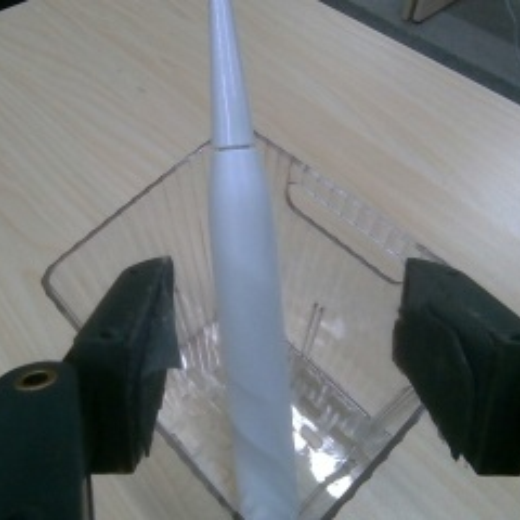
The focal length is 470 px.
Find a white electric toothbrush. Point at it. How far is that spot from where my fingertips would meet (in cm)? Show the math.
Where the fingertips would meet: at (281, 287), depth ≈ 11.2 cm
White electric toothbrush: at (245, 282), depth ≈ 16.1 cm
Ahead = object depth − fingertip depth = 16.1 − 11.2 = 4.9 cm
Right of the fingertips ≈ -0.8 cm
Down from the fingertips ≈ 0.1 cm
Total distance = √(ahead² + right² + down²) = √(4.9² + (-0.8)² + 0.1²) = 5.0 cm
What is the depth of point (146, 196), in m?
0.161
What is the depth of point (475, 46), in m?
1.413
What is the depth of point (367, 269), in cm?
16.5
